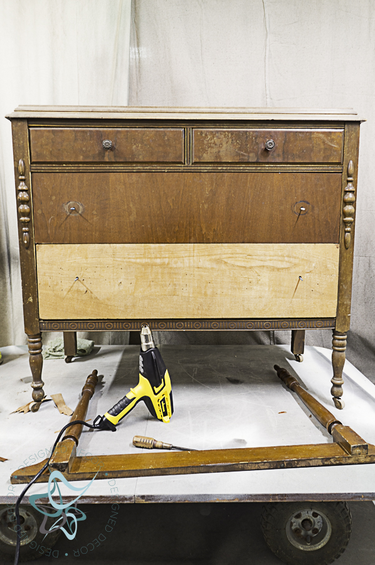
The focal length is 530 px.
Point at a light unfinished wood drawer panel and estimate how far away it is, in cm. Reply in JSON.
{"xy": [187, 281], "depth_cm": 158.1}
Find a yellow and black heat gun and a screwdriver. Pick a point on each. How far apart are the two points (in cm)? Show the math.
Yellow and black heat gun: pixel (145, 388), depth ~ 154.7 cm
Screwdriver: pixel (155, 444), depth ~ 143.9 cm
Difference across the image ~ 13.5 cm
Depth difference = 154.7 - 143.9 = 10.8 cm
Distance = sqrt(difference across the image**2 + depth difference**2) = sqrt(13.5**2 + 10.8**2) = 17.3 cm
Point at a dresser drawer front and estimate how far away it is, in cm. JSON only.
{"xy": [185, 208], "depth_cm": 155.0}
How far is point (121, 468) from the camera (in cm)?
133.6
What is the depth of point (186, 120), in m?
1.517
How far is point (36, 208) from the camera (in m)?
1.542
